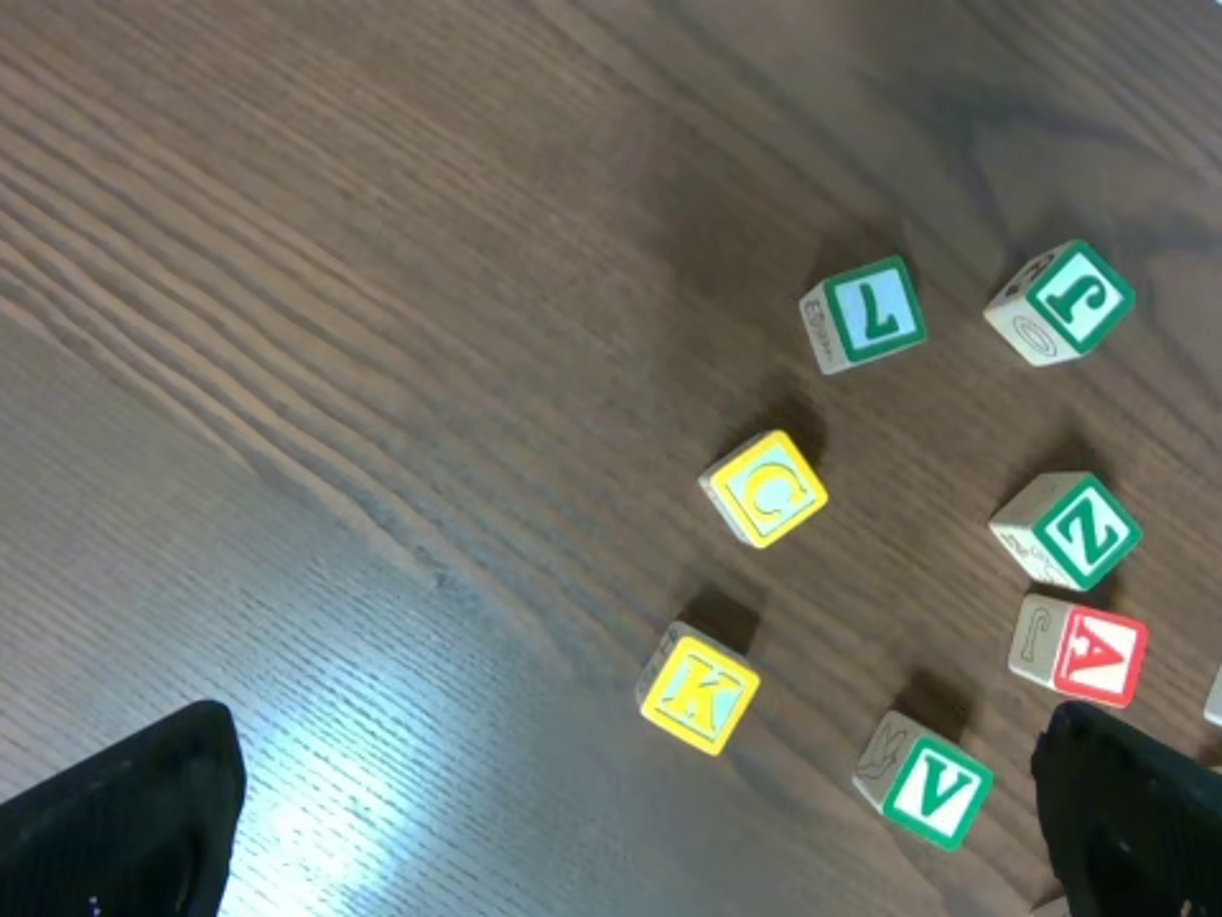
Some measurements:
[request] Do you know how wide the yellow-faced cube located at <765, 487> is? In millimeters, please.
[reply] Somewhere near 33 mm.
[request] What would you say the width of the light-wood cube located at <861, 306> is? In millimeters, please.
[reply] 38 mm
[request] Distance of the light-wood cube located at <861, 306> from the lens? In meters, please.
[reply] That's 0.279 m.
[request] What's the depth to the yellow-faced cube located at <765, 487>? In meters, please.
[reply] Maybe 0.275 m.
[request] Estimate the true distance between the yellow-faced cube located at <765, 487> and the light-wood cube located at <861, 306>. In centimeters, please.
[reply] Around 7.0 cm.
